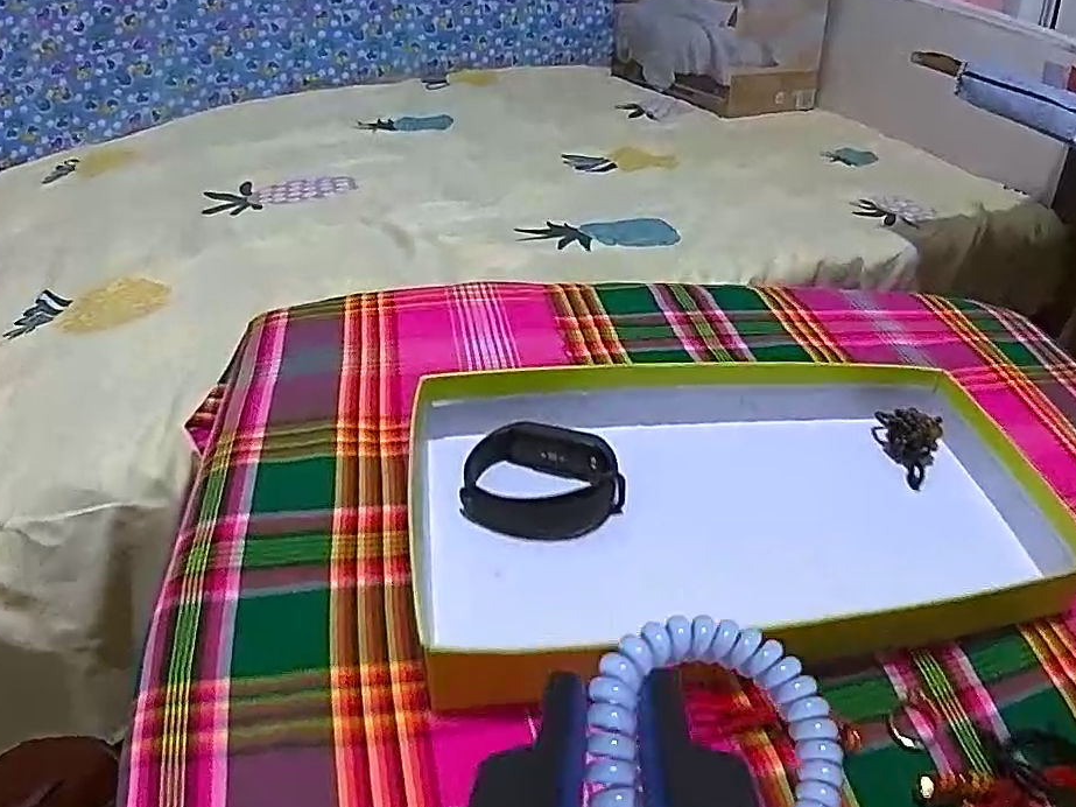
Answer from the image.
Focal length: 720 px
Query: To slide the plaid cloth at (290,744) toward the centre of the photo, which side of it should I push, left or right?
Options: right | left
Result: left
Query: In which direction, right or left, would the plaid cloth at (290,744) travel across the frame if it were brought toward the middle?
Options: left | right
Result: right
